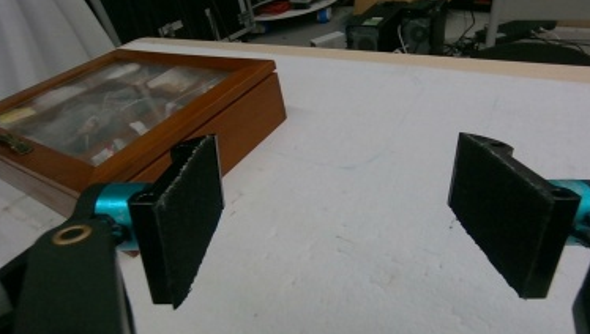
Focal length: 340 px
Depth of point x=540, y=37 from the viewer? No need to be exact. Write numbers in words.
One hundred eighty-seven centimetres.
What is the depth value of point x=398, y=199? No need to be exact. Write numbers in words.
Twenty-four centimetres.
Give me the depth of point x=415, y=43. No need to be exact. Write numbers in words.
One hundred sixty-four centimetres.
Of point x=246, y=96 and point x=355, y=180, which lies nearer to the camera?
Point x=355, y=180.
